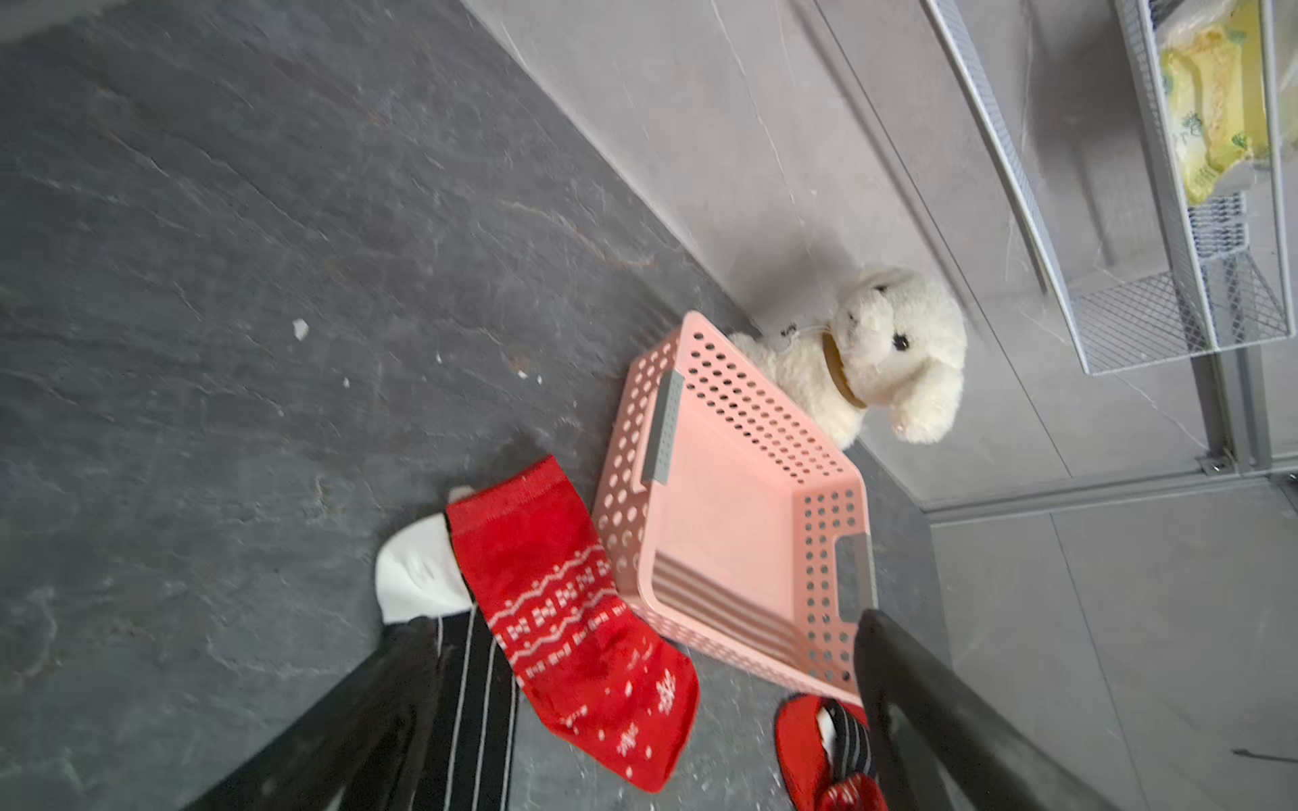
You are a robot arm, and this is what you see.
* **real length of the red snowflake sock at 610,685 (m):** 0.223
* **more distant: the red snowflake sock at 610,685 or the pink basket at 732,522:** pink basket
